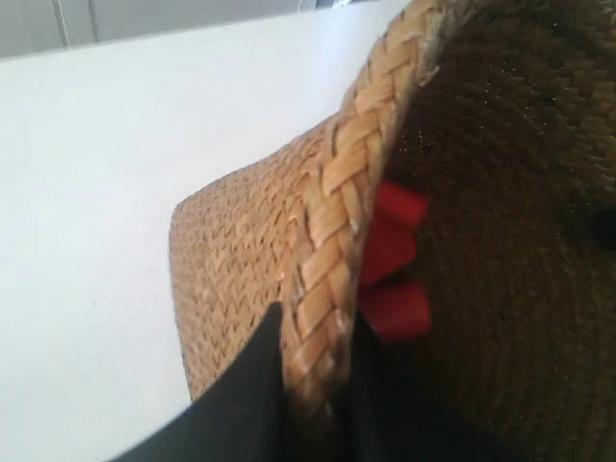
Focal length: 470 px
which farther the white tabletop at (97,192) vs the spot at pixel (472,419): the white tabletop at (97,192)
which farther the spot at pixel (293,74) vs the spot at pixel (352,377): the spot at pixel (293,74)
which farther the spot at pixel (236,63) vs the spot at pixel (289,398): the spot at pixel (236,63)
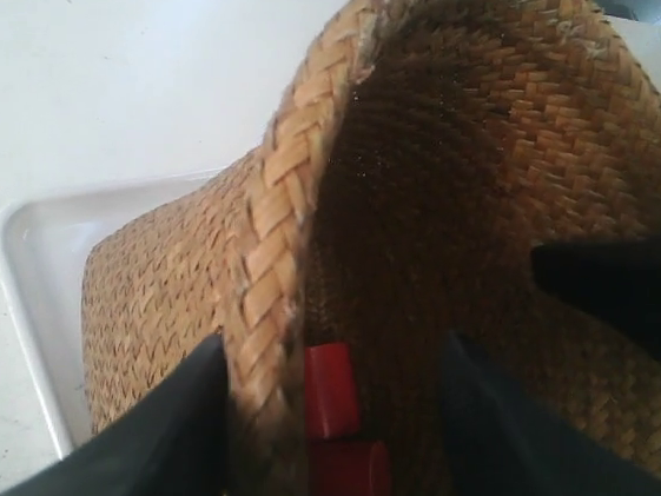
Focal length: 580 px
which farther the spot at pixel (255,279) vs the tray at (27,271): the tray at (27,271)
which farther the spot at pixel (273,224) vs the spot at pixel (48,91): the spot at pixel (48,91)
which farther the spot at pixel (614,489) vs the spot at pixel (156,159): the spot at pixel (156,159)
